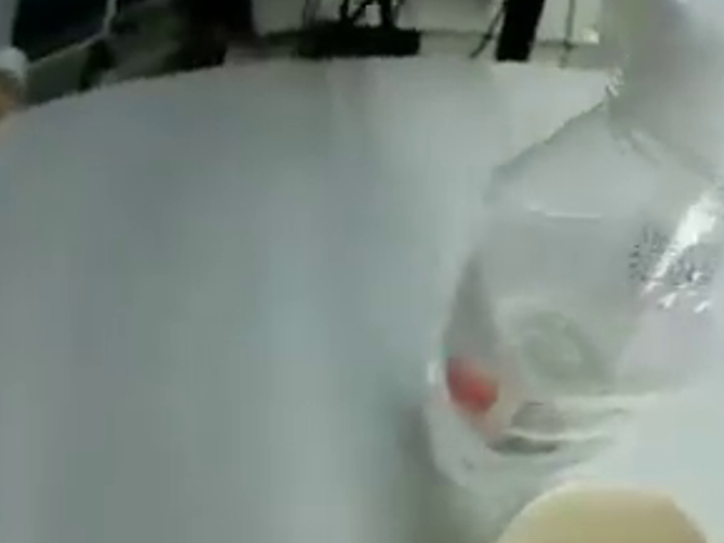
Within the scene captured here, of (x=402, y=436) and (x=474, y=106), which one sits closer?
(x=402, y=436)

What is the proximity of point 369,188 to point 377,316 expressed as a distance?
7.5cm

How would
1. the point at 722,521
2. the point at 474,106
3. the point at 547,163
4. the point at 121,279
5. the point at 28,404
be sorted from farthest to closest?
the point at 474,106
the point at 121,279
the point at 28,404
the point at 722,521
the point at 547,163

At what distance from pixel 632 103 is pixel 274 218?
0.209m

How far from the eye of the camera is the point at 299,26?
5.151 ft

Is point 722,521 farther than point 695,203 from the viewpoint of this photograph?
Yes

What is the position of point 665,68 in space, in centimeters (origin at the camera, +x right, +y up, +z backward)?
(3.9, 2.9, -5.9)

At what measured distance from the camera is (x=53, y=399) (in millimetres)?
205

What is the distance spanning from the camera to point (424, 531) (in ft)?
0.580

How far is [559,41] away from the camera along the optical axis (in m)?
1.705

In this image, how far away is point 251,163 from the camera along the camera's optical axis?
0.282 meters

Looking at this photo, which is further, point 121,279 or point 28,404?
point 121,279

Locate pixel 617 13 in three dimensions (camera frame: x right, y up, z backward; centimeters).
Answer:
(105.8, 119.3, -196.0)

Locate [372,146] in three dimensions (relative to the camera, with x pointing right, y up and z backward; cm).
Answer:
(0.4, 7.0, -29.0)

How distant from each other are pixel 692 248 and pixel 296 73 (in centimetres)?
30.4

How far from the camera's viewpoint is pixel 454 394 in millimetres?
137

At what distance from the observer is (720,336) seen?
225mm

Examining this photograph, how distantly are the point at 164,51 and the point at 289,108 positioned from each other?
4.067ft

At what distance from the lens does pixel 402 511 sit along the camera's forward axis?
0.593 feet

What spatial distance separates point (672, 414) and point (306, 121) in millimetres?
250

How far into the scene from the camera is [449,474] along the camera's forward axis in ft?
0.612

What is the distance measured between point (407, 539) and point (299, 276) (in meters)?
0.123

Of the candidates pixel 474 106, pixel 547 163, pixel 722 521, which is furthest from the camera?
pixel 474 106
